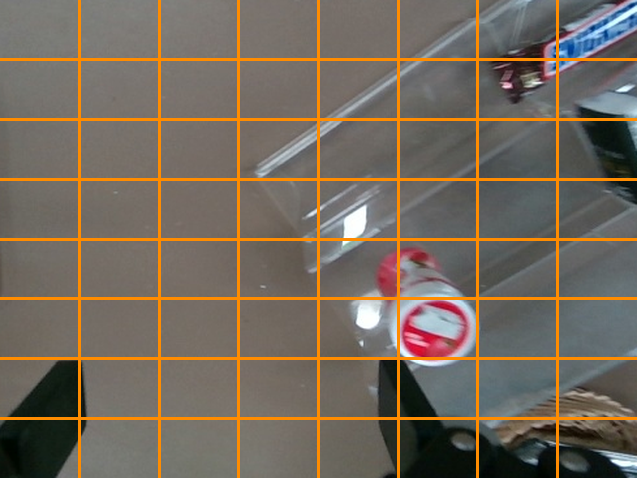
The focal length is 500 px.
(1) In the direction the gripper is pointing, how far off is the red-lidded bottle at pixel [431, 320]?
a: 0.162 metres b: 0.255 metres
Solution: a
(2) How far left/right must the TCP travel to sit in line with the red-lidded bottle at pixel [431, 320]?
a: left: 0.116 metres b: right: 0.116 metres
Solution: b
